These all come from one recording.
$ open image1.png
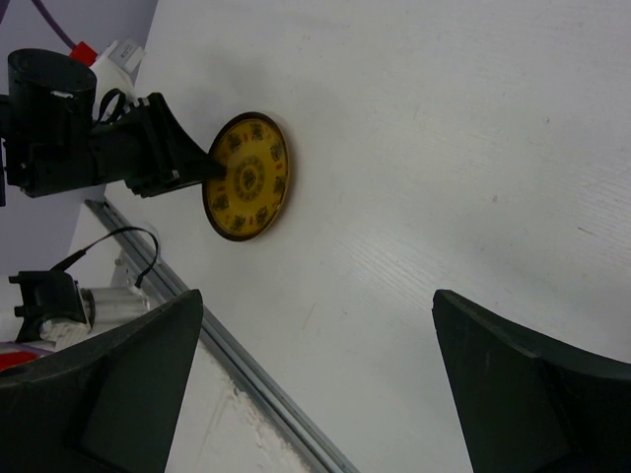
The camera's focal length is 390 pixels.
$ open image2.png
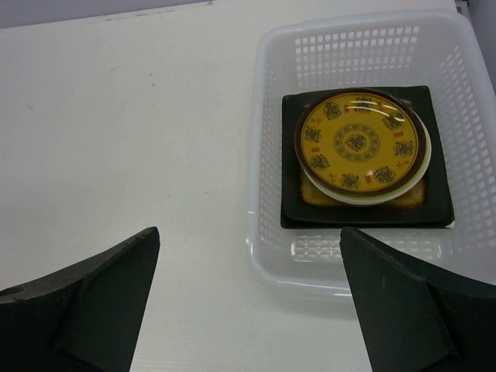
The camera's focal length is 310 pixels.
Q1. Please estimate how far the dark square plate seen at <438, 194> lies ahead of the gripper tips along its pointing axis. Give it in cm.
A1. 15.0

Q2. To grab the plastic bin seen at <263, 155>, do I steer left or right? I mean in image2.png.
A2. right

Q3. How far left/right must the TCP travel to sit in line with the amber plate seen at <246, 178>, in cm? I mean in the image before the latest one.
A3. 8.3 left

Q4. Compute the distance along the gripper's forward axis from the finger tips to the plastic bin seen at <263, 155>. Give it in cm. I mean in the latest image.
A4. 19.2

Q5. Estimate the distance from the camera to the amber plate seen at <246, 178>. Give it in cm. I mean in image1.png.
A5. 46.1

